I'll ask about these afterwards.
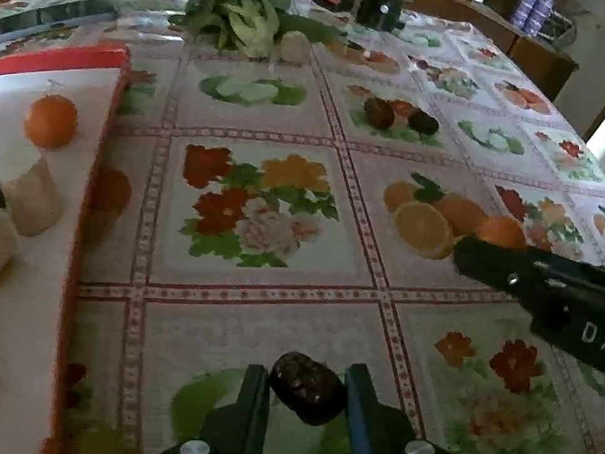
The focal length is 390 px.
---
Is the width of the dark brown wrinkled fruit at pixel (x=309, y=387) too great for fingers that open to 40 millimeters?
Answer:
no
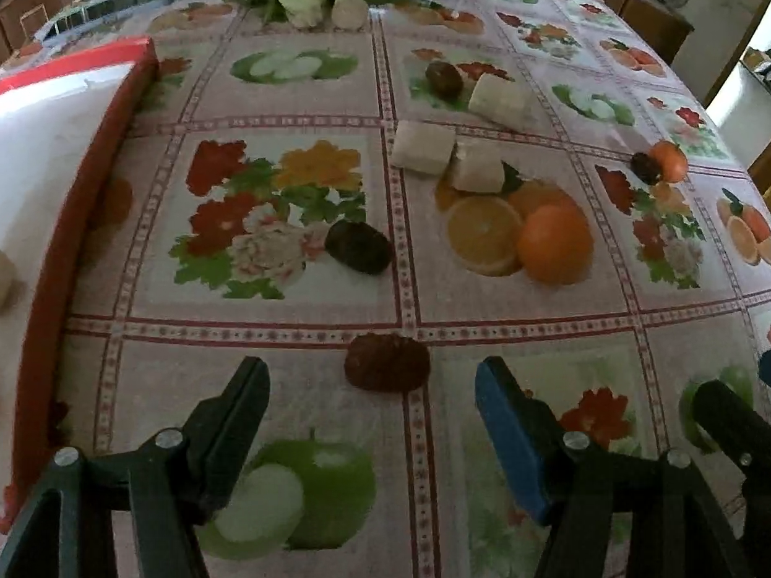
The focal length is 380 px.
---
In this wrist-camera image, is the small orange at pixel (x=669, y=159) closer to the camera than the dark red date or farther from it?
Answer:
farther
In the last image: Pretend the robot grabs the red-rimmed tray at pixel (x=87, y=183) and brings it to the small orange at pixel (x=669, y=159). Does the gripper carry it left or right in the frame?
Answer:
right
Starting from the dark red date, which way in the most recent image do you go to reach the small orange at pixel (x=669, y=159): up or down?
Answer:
up
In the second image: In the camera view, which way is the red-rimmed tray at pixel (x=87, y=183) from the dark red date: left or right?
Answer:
left
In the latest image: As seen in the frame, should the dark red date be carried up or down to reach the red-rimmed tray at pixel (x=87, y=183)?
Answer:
up
